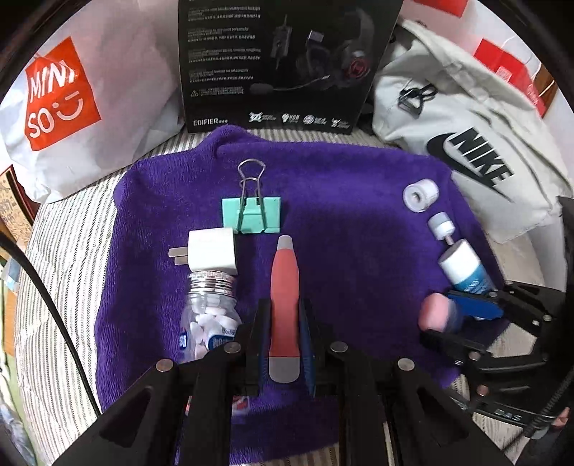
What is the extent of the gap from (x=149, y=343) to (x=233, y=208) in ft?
0.351

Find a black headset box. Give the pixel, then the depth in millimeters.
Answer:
(283, 61), 159 millimeters

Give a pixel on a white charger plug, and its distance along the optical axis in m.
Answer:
(212, 251), 0.124 m

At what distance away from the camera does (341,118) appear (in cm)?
23.3

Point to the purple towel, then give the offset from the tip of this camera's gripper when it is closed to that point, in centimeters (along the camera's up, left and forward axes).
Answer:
(341, 229), offset (5.0, -4.8, 4.5)

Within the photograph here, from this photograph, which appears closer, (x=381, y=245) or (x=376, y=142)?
(x=381, y=245)

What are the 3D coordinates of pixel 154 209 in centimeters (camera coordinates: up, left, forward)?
(3.0, 9.9, 14.7)

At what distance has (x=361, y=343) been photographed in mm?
136

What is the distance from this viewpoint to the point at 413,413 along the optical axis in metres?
0.041

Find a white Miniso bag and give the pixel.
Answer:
[72, 104]

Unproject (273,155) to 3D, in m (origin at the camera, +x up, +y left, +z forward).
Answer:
(0.077, 0.008, 0.172)

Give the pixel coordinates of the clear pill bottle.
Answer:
(208,315)

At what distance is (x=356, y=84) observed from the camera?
189mm

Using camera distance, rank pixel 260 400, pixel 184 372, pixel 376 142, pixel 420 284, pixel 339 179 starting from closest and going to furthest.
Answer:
1. pixel 184 372
2. pixel 260 400
3. pixel 420 284
4. pixel 339 179
5. pixel 376 142

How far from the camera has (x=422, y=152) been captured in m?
0.220

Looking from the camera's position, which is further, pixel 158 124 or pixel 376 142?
pixel 376 142

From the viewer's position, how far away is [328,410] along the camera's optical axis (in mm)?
111

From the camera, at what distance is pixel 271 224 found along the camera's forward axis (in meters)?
0.161

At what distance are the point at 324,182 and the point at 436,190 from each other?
127 millimetres

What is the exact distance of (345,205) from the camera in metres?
0.188

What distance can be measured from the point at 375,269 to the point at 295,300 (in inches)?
3.14

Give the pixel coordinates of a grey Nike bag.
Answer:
[474, 136]

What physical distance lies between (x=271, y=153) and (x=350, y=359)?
160 millimetres
